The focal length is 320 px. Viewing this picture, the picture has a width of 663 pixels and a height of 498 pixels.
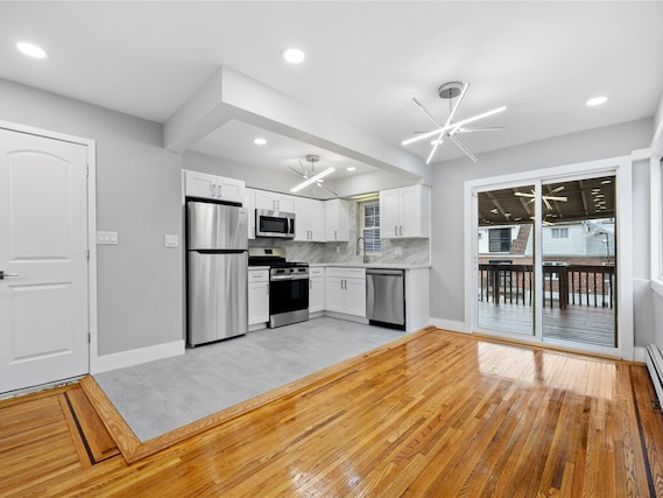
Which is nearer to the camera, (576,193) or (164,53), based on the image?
(164,53)

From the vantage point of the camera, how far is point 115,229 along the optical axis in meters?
2.97

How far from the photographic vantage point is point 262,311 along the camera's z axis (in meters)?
4.48

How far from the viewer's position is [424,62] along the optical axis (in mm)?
2319

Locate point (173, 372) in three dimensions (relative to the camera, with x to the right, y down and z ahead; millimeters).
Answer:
(-1460, 1135, 2853)

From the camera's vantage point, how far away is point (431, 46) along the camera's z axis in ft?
7.03

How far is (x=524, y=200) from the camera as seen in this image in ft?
13.7

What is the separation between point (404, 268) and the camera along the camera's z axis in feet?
14.5

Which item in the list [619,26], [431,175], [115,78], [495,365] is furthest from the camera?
[431,175]

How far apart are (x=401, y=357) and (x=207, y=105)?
3000 mm

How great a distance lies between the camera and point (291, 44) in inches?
83.1

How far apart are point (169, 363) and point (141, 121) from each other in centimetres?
245

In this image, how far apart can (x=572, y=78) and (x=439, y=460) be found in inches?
116

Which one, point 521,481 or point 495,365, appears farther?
point 495,365

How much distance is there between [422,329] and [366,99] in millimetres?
3209

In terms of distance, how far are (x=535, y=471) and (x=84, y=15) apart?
11.6 ft

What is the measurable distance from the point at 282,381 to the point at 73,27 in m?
2.86

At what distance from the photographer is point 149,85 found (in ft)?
8.43

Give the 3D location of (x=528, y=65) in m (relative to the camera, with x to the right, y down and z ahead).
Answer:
(1.45, -1.36, 2.39)

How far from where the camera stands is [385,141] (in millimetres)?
3866

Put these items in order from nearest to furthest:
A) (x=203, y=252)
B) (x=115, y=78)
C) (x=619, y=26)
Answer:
(x=619, y=26) → (x=115, y=78) → (x=203, y=252)

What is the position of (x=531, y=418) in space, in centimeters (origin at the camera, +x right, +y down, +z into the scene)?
(133, 113, 215)

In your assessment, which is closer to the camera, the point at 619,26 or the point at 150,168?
the point at 619,26
